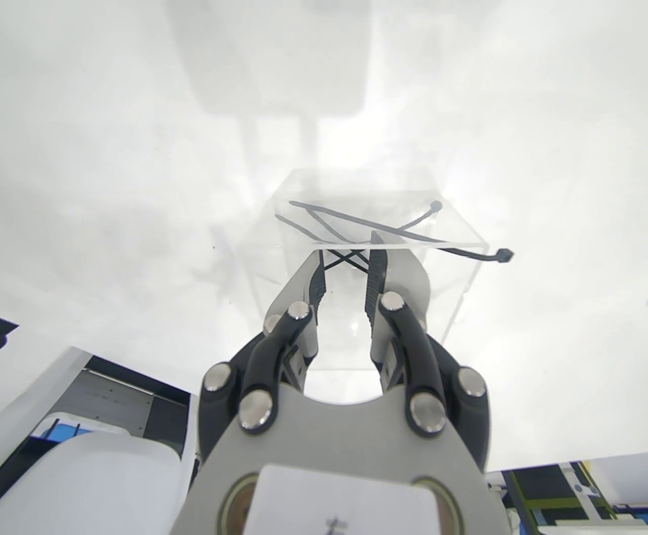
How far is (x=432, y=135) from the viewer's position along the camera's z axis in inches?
3.90

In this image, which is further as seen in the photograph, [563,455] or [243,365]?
[563,455]

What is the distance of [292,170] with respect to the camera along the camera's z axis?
0.354ft

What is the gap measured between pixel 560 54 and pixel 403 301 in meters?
0.109

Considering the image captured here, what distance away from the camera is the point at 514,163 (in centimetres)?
10.6

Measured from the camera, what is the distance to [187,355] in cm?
20.5

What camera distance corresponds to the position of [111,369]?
48.3 centimetres

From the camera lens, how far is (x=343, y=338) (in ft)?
0.620

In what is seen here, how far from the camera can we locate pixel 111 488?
9.08 inches

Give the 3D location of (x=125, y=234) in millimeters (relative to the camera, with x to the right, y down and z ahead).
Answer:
(-124, -9, 129)

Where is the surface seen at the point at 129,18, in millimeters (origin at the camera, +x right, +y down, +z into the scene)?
(-74, -80, 77)

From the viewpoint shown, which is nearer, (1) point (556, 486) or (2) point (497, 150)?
(2) point (497, 150)

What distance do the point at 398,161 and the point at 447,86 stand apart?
3.2cm

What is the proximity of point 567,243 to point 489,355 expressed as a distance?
0.123 meters

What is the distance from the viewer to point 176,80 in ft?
0.288

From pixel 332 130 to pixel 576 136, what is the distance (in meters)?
0.107

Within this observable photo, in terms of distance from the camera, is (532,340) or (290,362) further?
(532,340)

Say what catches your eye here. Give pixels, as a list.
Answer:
- clear box (455, 289)
